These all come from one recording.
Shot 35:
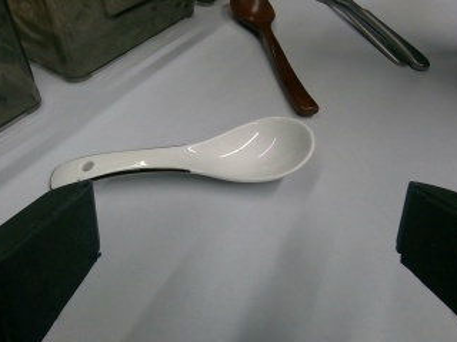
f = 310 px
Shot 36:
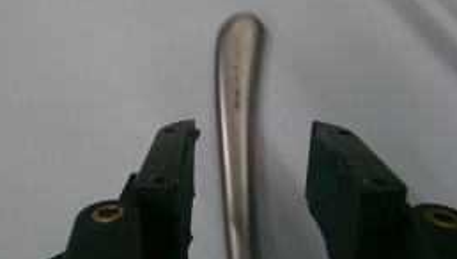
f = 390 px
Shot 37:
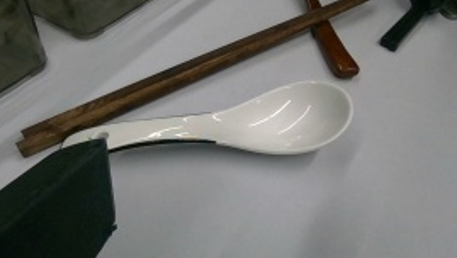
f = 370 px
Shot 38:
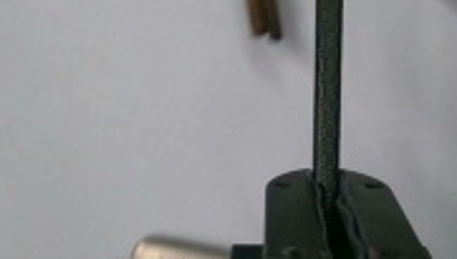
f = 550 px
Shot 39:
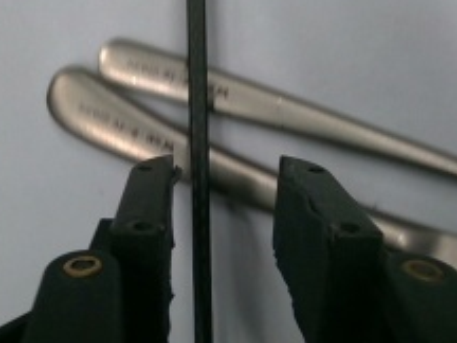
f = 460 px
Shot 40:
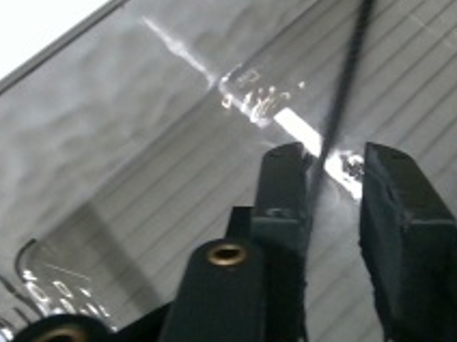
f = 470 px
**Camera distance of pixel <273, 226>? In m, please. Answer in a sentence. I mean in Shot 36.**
Pixel <273, 226> has a depth from the camera of 0.132 m.

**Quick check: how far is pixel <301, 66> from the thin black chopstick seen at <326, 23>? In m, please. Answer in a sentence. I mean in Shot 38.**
Between pixel <301, 66> and the thin black chopstick seen at <326, 23>, the distance is 0.076 m.

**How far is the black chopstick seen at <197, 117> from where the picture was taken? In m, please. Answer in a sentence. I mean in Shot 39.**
The black chopstick seen at <197, 117> sits 0.123 m from the camera.

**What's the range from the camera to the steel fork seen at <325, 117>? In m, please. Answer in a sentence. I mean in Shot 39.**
The camera is separated from the steel fork seen at <325, 117> by 0.130 m.

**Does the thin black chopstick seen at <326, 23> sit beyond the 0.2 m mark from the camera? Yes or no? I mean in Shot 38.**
No.

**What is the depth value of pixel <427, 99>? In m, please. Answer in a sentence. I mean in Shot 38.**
The distance between the camera and pixel <427, 99> comes out to 0.154 m.

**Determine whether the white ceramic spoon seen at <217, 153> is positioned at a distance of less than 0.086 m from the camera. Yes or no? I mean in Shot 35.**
No.

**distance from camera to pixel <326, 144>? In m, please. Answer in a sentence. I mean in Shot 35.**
The distance from the camera to pixel <326, 144> is 0.201 m.

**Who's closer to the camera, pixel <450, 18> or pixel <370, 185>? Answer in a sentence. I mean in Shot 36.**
From the camera's viewpoint, the closer of pixel <450, 18> and pixel <370, 185> is pixel <370, 185>.

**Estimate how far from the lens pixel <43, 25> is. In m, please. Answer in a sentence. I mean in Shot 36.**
Seen from the camera, pixel <43, 25> lies at a depth of 0.159 m.

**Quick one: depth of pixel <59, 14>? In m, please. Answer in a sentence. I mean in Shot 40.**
The camera is separated from pixel <59, 14> by 0.255 m.

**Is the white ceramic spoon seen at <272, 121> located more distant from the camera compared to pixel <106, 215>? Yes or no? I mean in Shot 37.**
Yes.

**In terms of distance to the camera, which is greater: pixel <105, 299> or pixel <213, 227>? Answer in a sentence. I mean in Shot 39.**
Between pixel <213, 227> and pixel <105, 299>, the one that lies farther from the camera is pixel <213, 227>.

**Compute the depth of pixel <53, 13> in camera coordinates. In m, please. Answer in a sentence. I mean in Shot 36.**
Seen from the camera, pixel <53, 13> lies at a depth of 0.161 m.

